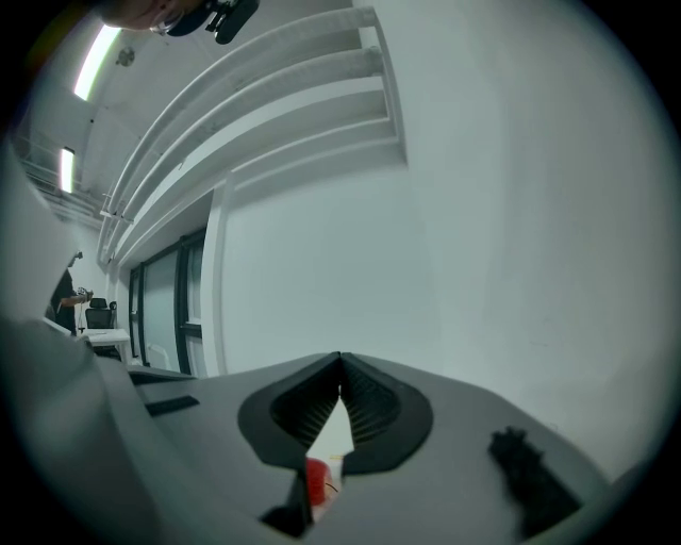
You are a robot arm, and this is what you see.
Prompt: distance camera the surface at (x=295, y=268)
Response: 59.2 cm.

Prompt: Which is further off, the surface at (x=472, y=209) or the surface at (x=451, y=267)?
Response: The surface at (x=451, y=267).

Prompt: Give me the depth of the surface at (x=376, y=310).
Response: 51.0 cm.

